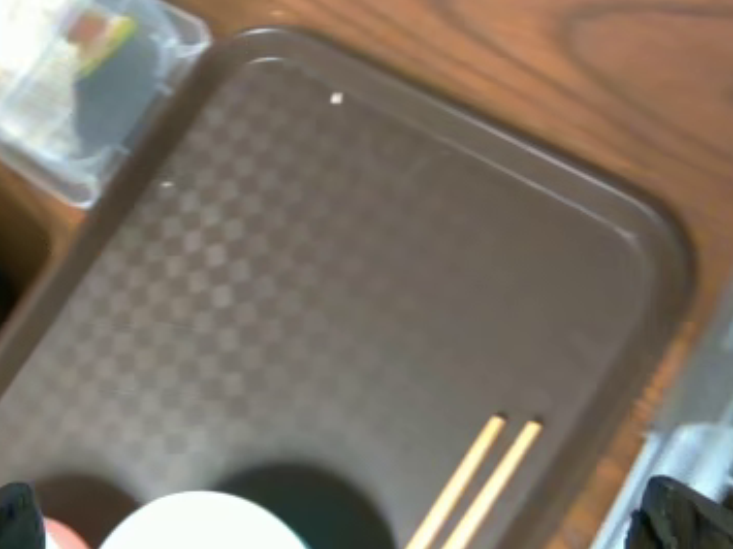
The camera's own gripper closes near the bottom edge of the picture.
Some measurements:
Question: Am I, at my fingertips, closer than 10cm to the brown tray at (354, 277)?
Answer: no

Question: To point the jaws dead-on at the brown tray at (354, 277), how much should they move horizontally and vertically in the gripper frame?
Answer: right by 1.3cm, then down by 7.0cm

